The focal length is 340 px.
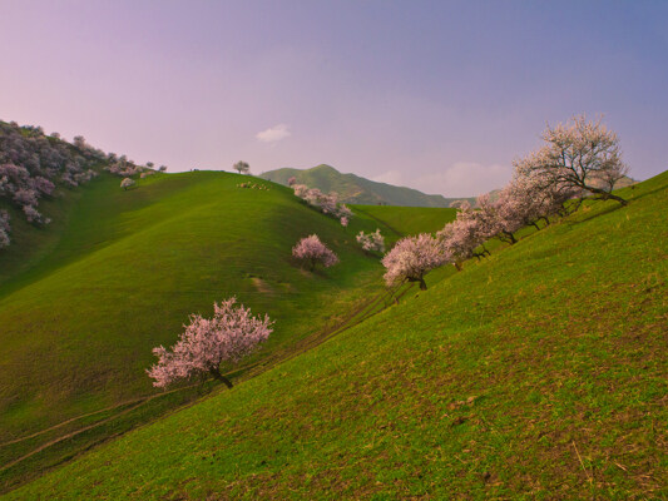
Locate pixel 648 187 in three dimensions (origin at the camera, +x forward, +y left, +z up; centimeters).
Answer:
(4106, -3690, 740)

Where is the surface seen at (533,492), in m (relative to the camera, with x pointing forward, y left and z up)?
(6.75, -3.88, -4.73)

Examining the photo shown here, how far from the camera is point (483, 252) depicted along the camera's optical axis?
54.9 metres

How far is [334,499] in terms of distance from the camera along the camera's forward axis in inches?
336

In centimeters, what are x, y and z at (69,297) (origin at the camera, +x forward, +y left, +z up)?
(4831, 3815, -682)

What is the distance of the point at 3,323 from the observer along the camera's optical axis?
4261cm

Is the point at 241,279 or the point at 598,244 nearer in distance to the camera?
the point at 598,244

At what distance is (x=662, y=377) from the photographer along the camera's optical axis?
339 inches

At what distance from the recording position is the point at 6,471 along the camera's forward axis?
2686cm

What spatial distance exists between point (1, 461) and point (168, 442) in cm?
2220

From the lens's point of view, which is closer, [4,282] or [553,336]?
[553,336]

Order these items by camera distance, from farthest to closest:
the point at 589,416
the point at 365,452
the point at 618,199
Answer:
the point at 618,199
the point at 365,452
the point at 589,416

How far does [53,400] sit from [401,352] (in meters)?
37.0

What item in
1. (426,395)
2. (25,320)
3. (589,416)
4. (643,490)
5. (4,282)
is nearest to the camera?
(643,490)

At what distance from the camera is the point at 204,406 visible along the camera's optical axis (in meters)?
23.6

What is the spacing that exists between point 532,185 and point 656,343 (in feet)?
93.0

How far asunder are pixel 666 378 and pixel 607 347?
7.12 feet

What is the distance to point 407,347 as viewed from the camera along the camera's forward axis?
657 inches

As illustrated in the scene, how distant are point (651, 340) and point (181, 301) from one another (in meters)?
51.6

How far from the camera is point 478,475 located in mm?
7671

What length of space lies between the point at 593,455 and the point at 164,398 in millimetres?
38140

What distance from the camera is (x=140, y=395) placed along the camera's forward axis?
35494 millimetres

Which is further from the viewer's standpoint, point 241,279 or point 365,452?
point 241,279
